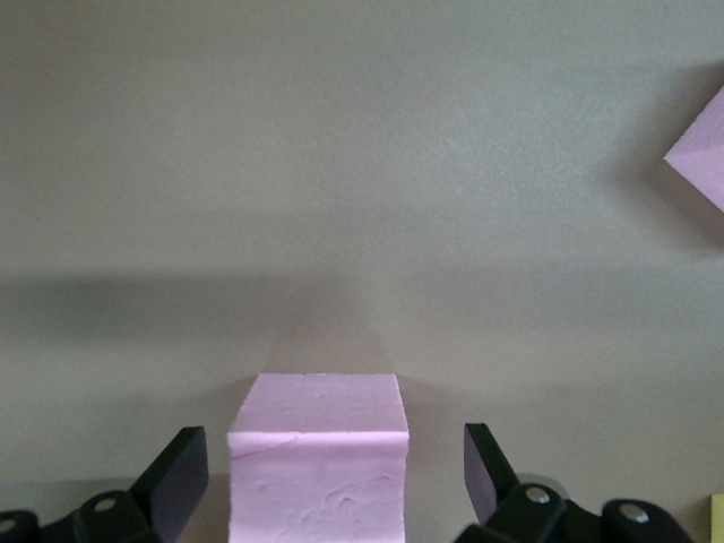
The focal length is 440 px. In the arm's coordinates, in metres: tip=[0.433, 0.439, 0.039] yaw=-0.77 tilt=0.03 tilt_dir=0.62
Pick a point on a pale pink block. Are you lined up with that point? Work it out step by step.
Pale pink block: pixel (316, 464)
Spot straight below the gripper: (335, 432)
Offset right in the picture ~ -0.005 m
Offset up in the picture ~ 0.001 m
Picture right, in the arm's axes = (cos(yaw), sin(yaw)) = (cos(-0.77), sin(-0.77)) = (0.718, -0.696)
Picture up, in the arm's axes = (-sin(yaw), cos(yaw)) = (0.696, 0.718)
Move = offset right * picture right + offset up * picture up = -0.005 * (0.718, -0.696) + 0.001 * (0.696, 0.718) = (-0.003, 0.004) m
Goal = tip + move = (0.433, 0.439) + (-0.003, 0.004) = (0.430, 0.443) m
Distance to move = sqrt((-0.003)**2 + 0.004**2) = 0.005 m
Lined up (within 0.02 m)? 0.005 < 0.02, so yes
